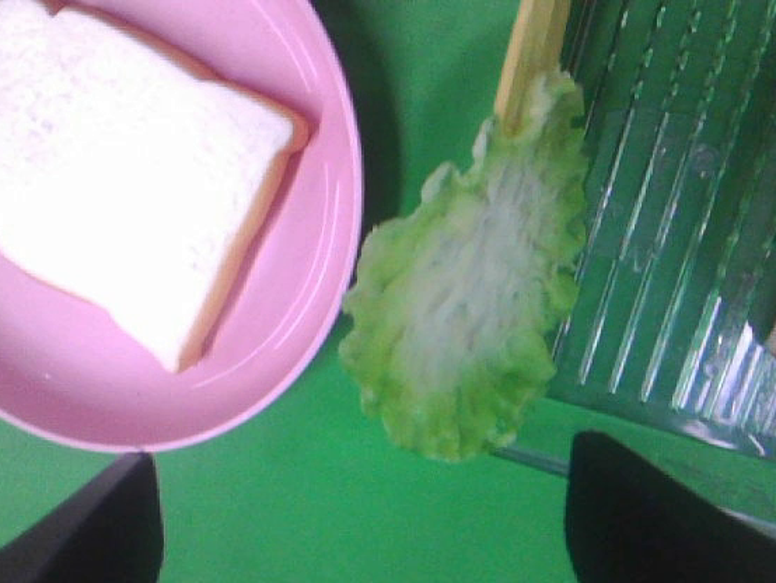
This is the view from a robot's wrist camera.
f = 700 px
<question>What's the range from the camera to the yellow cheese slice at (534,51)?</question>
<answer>18.5 cm</answer>
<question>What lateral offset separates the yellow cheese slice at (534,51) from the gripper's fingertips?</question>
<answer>5.0 cm to the right</answer>
